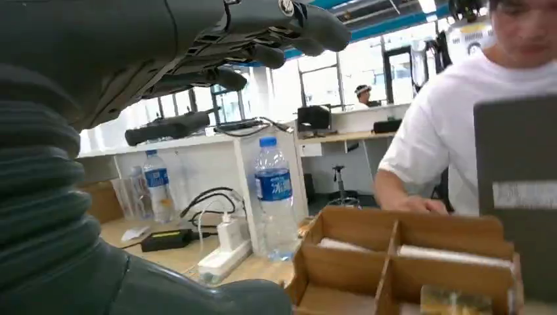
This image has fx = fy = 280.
| the spot at [298, 298] z distance from camera | 32.7 centimetres |
